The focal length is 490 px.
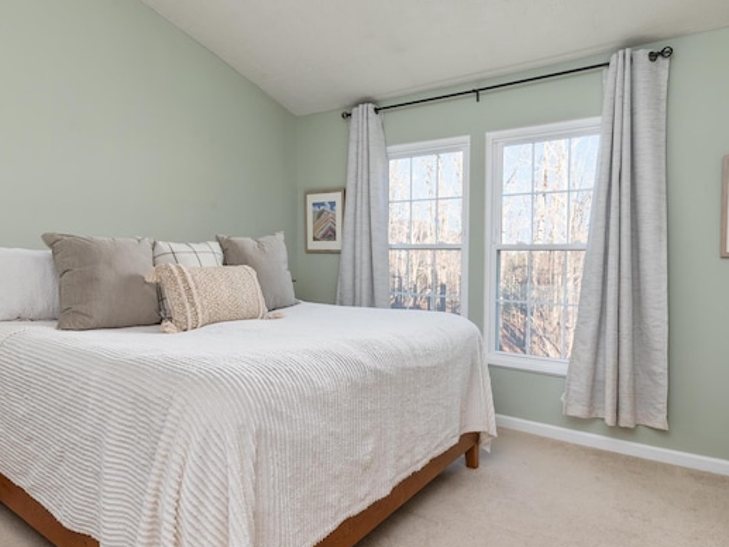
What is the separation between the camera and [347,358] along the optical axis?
1.69 meters

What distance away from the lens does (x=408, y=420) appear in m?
1.97

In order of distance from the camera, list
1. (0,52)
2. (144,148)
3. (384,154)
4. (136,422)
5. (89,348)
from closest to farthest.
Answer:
(136,422) < (89,348) < (0,52) < (144,148) < (384,154)

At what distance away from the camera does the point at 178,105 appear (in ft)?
10.6

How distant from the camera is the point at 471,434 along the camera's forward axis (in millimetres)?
2584

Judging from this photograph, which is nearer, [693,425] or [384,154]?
[693,425]

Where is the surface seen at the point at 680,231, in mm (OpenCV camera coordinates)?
(1687, -227, 2714)

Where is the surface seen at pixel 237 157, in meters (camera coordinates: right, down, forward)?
(-0.97, -0.89, 3.68)

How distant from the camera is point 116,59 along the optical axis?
288 cm

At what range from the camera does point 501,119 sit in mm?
3222

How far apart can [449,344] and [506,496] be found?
0.76 meters

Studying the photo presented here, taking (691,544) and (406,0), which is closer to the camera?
(691,544)

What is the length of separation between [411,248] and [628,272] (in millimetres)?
1463

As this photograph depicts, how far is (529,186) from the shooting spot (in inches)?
127

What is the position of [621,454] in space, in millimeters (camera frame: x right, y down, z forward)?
(1438, 1015, 2896)

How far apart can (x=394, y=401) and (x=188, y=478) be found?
89 centimetres

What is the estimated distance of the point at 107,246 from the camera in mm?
2236

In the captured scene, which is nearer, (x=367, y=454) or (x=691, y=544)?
(x=367, y=454)

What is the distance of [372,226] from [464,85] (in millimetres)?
1162

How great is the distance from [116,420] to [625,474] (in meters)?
2.48

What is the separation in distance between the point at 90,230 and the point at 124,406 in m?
1.84

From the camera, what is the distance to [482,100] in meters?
3.28

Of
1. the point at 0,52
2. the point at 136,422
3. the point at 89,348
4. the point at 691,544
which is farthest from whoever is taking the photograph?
the point at 0,52
